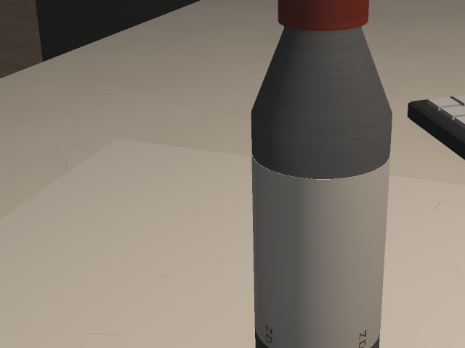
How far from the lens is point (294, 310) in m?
0.29

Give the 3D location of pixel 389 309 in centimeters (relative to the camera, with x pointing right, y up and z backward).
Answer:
(6.9, -6.0, -35.6)

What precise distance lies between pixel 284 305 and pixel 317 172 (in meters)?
0.06

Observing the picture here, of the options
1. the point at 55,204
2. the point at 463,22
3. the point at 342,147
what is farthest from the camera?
the point at 463,22

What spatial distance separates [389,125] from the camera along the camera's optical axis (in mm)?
276

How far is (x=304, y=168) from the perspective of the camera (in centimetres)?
26.9

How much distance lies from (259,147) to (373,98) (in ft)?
0.14

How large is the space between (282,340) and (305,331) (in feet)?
0.04

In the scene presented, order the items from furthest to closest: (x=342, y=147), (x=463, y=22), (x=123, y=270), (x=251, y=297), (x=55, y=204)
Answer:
(x=463, y=22)
(x=55, y=204)
(x=123, y=270)
(x=251, y=297)
(x=342, y=147)

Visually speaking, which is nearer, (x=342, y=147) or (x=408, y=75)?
(x=342, y=147)

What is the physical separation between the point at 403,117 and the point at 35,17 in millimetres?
3400

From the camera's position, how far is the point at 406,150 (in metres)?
0.53

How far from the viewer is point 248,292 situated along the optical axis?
0.37 metres

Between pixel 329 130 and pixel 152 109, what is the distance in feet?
1.19

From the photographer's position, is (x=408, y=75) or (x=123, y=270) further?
(x=408, y=75)

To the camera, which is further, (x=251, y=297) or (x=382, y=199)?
(x=251, y=297)

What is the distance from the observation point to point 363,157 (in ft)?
0.89

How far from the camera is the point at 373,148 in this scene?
27.1 centimetres

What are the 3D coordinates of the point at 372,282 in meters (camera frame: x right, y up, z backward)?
(0.051, -0.039, -0.295)

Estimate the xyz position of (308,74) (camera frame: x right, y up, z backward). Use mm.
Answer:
(25, 32, -264)

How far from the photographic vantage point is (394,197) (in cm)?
45.8

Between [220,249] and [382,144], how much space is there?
154mm

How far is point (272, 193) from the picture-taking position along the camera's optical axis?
280 mm
